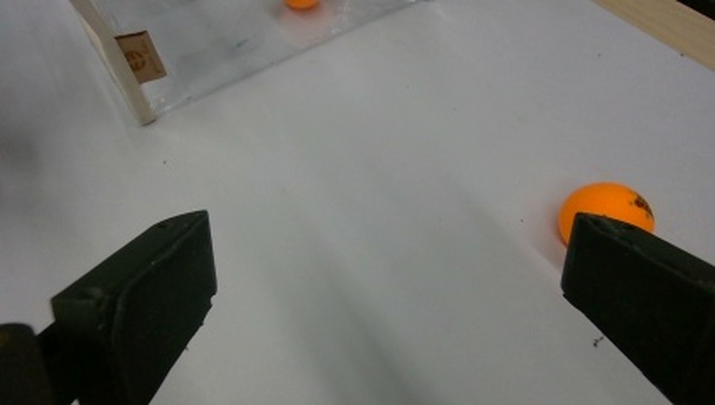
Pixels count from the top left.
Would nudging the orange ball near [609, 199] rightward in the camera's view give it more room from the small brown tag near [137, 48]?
yes

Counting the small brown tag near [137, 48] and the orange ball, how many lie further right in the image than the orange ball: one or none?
none

